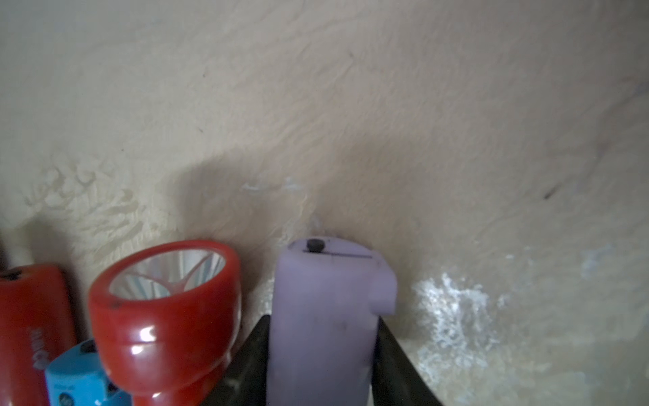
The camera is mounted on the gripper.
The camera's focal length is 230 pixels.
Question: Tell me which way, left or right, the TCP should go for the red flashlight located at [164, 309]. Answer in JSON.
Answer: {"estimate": "left"}

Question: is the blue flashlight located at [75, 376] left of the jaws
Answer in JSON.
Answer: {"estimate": true}

